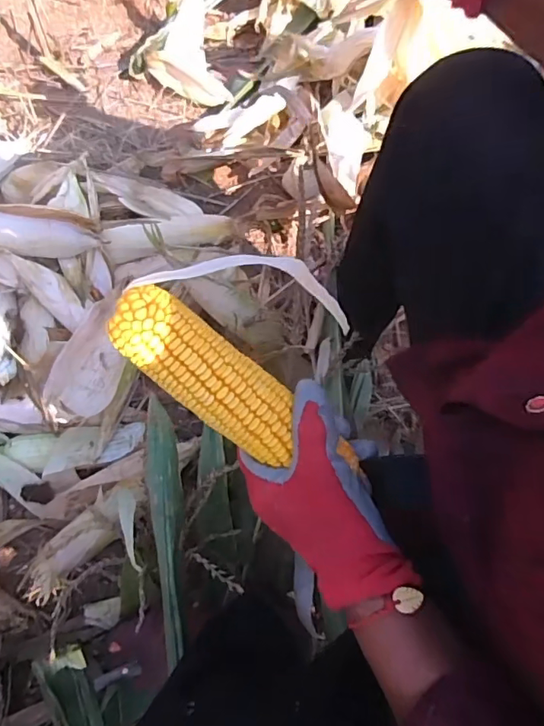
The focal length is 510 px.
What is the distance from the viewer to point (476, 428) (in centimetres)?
31.2

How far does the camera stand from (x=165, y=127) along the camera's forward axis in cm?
99.8

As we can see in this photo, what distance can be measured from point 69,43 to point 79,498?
106.5cm

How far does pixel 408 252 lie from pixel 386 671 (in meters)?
0.42

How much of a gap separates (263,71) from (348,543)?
999 mm

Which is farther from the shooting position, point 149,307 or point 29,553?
point 29,553

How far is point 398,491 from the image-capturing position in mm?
354

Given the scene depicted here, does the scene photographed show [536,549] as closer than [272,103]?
Yes

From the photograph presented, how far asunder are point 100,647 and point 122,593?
0.217ft

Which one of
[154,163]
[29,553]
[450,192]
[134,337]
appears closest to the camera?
[134,337]

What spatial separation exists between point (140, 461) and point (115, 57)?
0.98 m

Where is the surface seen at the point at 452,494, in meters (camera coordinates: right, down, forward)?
(0.102, 0.076, 0.326)

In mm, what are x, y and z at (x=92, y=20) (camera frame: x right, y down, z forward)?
(-443, -845, 1143)

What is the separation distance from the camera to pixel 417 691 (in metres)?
0.30

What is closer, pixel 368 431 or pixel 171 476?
pixel 171 476

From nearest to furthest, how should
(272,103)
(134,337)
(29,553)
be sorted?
(134,337), (29,553), (272,103)

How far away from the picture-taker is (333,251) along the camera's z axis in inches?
26.77

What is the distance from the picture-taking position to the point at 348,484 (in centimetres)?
32.4

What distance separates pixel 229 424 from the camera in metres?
0.34

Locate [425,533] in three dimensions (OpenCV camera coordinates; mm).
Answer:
(89, 102, 333)

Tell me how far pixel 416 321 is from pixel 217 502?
327 millimetres

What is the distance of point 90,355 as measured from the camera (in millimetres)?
697

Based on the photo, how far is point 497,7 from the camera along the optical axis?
1.190 ft
